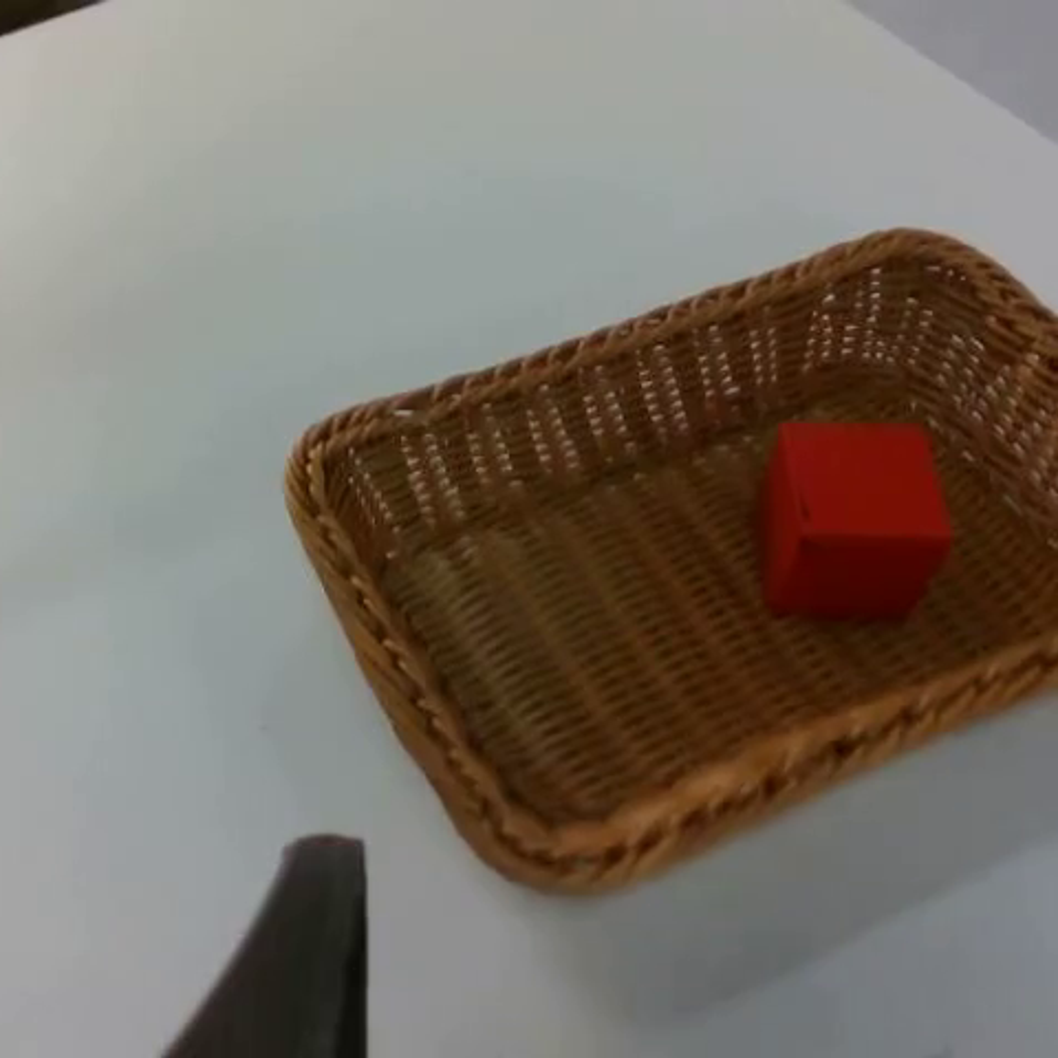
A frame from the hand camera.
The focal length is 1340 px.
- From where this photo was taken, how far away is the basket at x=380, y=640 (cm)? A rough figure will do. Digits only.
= 43
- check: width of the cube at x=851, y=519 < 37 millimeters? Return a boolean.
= false
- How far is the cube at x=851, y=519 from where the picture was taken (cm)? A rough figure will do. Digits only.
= 44
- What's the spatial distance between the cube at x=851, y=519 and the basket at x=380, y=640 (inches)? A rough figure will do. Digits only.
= 6
